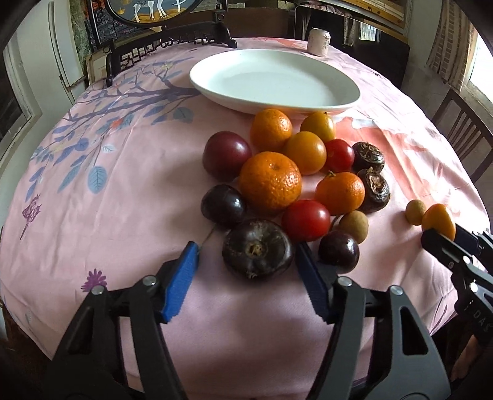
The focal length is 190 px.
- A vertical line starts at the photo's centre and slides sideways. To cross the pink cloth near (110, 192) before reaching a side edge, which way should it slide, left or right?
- Left
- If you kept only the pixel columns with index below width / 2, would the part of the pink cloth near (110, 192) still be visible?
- Yes
